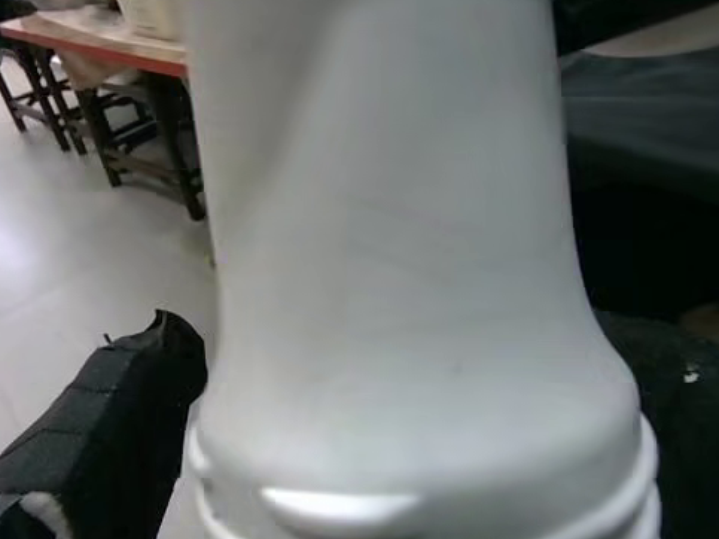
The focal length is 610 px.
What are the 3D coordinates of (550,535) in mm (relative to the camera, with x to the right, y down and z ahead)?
(19, 27, 61)

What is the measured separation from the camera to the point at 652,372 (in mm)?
75

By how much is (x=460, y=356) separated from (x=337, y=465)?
0.017 meters

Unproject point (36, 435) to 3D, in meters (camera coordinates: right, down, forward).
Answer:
(-0.036, 0.019, 0.067)

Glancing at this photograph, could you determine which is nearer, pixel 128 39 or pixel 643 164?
pixel 643 164

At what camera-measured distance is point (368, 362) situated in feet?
0.206

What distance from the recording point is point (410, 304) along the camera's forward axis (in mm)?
62

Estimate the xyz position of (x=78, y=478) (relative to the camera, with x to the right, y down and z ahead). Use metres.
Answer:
(-0.029, 0.021, 0.062)

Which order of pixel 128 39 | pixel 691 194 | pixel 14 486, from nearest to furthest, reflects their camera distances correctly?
pixel 14 486 → pixel 691 194 → pixel 128 39

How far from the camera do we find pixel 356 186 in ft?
0.201

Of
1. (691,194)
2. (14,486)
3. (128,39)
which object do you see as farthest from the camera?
(128,39)

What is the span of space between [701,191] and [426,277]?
0.379 m

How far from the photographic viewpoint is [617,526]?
0.065 metres

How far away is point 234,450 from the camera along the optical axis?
0.068 meters

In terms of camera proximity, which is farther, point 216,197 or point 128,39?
point 128,39

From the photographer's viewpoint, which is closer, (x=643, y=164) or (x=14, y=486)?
(x=14, y=486)

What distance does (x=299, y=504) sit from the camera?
6.1 centimetres

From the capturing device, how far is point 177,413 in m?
0.087

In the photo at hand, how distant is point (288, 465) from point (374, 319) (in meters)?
0.018

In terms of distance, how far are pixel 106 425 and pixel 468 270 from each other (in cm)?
4.3

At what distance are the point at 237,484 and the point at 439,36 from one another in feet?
0.171

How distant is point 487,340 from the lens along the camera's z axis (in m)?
0.063

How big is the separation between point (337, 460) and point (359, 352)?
1.1 cm
